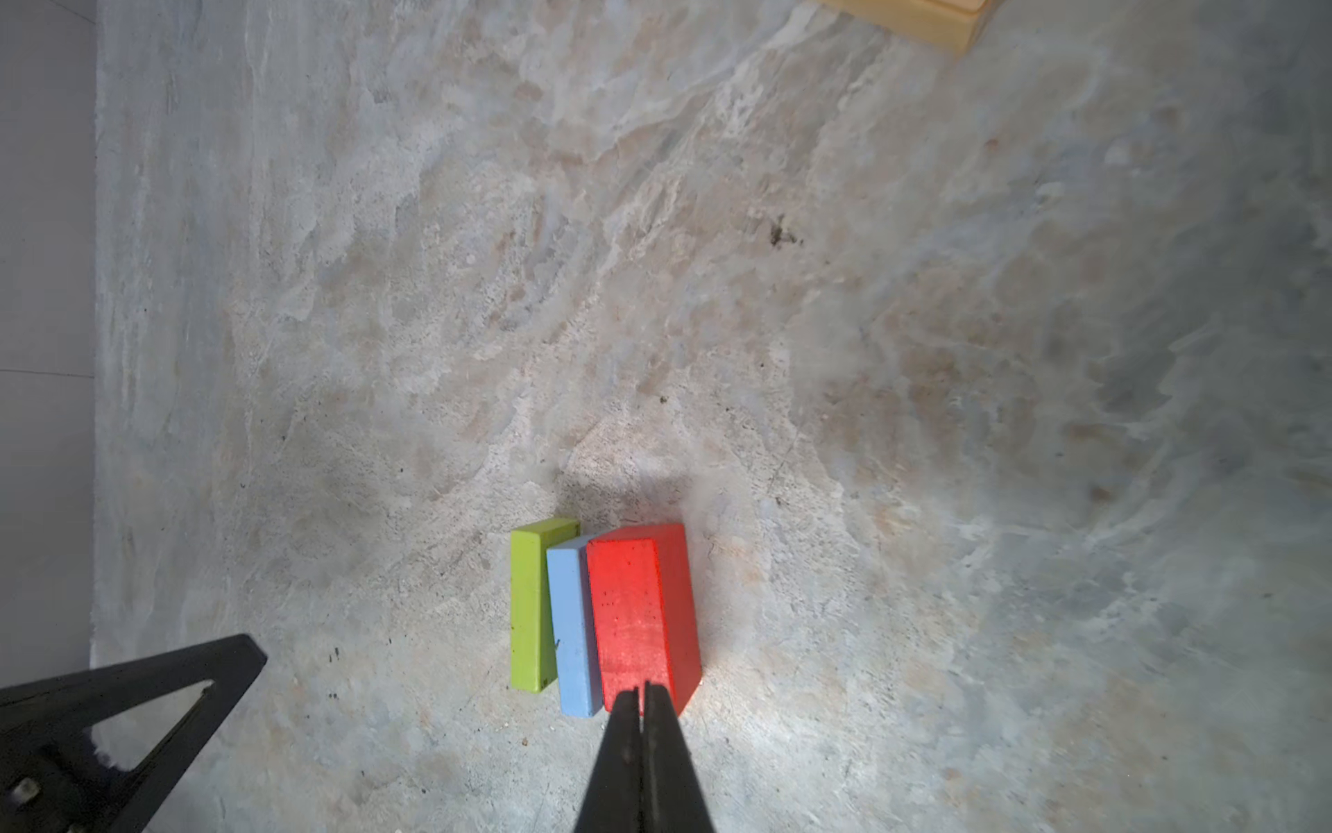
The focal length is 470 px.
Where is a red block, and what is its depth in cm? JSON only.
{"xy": [645, 623], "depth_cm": 16.5}
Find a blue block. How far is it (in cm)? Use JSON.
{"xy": [566, 557], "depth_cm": 17.9}
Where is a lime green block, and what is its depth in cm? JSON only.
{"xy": [529, 539], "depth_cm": 18.5}
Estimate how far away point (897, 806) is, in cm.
15.9
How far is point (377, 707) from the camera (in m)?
0.271
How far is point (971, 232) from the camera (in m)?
0.146
